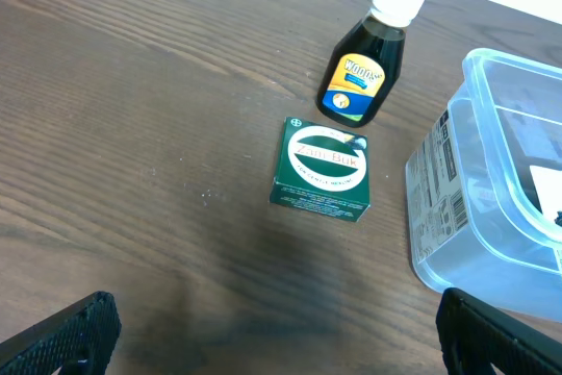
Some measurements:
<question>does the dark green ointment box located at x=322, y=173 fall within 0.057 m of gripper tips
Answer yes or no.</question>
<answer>no</answer>
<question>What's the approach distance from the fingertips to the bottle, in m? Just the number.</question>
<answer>0.193</answer>
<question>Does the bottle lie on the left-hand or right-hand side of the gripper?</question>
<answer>right</answer>
